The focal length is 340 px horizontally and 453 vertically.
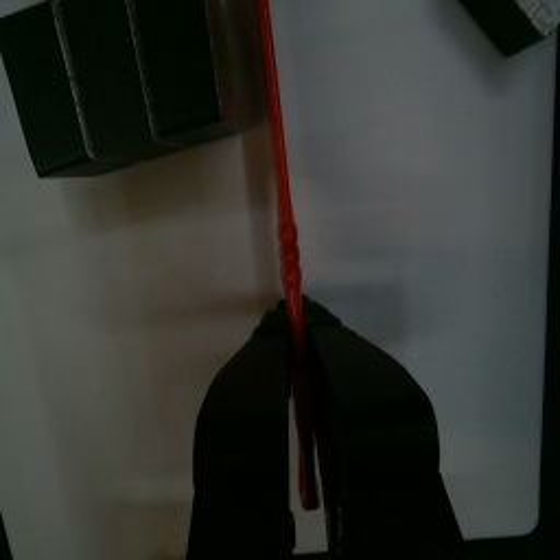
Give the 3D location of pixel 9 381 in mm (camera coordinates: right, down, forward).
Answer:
(-137, 38, 171)

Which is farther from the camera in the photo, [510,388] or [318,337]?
[510,388]

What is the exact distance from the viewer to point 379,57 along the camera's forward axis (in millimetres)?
138

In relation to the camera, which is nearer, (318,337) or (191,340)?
(318,337)

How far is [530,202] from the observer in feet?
0.47

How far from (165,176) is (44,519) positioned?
155 mm

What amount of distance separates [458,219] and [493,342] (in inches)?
1.81

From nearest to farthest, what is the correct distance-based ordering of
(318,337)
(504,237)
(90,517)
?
(318,337) → (504,237) → (90,517)

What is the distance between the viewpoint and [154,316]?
158 mm

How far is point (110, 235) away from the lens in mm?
154

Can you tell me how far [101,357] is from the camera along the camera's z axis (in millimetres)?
165

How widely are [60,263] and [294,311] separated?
0.12 m

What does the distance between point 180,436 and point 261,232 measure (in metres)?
0.09

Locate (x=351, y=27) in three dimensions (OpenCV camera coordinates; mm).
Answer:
(28, -76, 136)

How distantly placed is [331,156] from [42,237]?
0.14 metres

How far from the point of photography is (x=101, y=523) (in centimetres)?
18.0

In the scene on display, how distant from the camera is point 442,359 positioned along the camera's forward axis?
0.16 metres

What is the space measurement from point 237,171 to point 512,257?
12.2cm

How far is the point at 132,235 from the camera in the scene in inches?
6.01

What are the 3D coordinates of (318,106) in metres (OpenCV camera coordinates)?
(0.015, -0.054, 0.142)

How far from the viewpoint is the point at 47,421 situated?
17.3 centimetres

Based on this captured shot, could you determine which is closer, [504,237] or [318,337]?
[318,337]

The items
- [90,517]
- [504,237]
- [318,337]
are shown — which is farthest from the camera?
[90,517]
